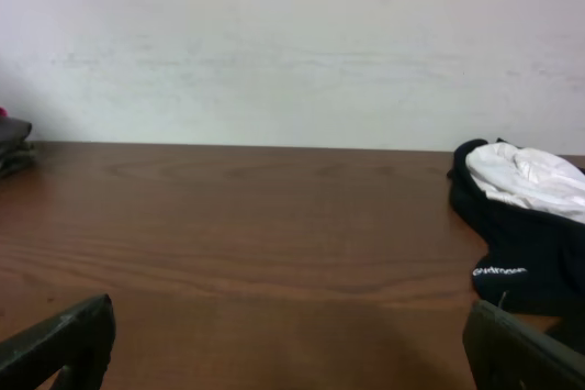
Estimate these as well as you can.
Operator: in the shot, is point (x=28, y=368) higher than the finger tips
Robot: no
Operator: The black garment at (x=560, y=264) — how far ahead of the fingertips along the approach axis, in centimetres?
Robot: about 19.9 cm
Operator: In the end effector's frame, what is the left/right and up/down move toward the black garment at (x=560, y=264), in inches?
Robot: right by 9.7 in / down by 4.7 in
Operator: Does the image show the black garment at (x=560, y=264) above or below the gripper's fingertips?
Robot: above
